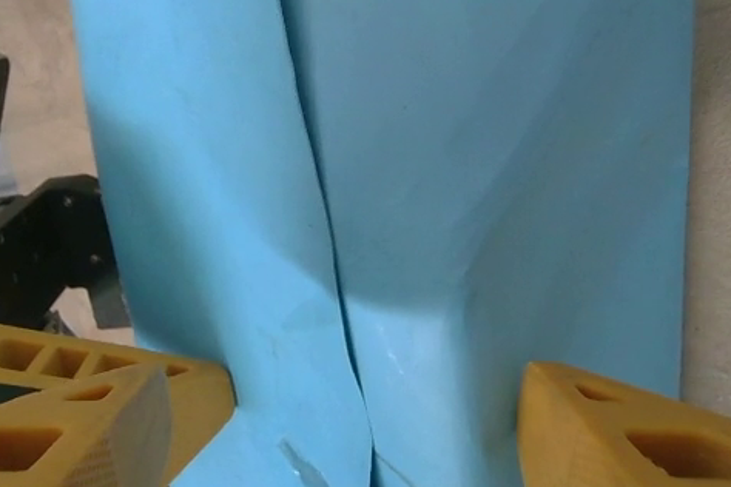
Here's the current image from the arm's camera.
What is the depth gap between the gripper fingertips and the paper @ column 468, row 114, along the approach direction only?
0.5 in
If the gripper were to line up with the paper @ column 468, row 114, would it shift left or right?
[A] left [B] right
B
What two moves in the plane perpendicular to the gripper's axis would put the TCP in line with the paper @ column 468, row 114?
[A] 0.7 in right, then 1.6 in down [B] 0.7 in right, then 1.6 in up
B
